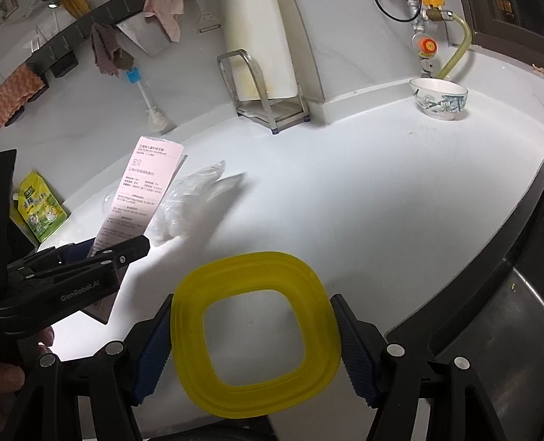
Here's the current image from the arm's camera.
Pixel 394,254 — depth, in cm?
About 19.3 centimetres.
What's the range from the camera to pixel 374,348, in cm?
About 7.5 centimetres.
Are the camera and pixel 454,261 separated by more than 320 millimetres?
No.
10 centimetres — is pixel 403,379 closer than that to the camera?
Yes.
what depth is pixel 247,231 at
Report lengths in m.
About 0.262 metres.
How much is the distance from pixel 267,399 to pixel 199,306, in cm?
About 5.4 centimetres.
